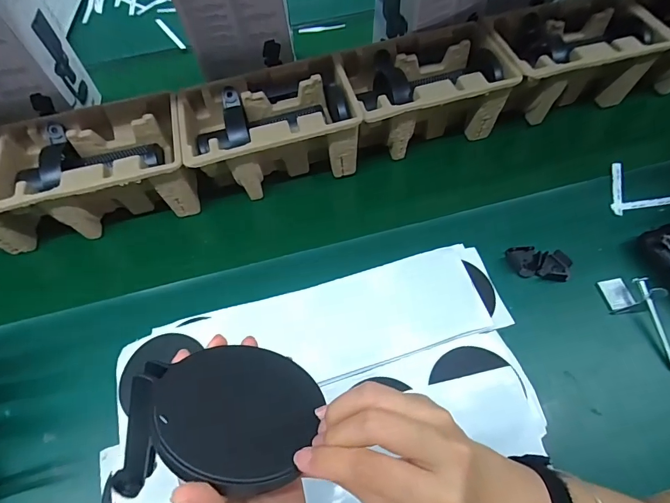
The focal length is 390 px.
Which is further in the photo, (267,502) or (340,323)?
(340,323)

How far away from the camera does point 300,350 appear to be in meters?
0.438

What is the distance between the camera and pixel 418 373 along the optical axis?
1.348 ft

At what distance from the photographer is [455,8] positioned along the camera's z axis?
0.602 meters

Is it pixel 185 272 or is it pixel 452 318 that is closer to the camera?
pixel 452 318

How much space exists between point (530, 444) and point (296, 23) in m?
0.816

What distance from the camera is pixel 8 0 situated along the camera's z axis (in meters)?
0.508

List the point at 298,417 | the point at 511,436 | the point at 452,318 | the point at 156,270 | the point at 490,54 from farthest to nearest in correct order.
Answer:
the point at 156,270, the point at 490,54, the point at 452,318, the point at 511,436, the point at 298,417

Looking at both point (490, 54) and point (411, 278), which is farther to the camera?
point (490, 54)

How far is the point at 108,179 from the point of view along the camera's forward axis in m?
0.462

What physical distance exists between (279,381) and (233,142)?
340 millimetres

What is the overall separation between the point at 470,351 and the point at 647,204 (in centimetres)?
33.8

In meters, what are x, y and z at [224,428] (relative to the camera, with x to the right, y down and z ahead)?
(-0.061, 0.097, 0.216)

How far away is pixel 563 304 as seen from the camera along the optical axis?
465mm

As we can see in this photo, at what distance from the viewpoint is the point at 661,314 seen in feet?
1.421

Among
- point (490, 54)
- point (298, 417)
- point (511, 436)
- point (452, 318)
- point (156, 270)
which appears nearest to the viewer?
point (298, 417)

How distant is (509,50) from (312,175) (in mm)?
325

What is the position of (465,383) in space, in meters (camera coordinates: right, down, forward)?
(0.132, 0.134, 0.399)

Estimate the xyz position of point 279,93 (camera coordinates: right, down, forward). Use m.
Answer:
(-0.078, -0.224, 0.559)

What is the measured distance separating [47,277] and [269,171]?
13.90 inches

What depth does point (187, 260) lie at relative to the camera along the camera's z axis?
0.639m

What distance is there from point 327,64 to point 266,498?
0.516 metres

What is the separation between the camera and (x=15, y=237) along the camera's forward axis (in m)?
0.516
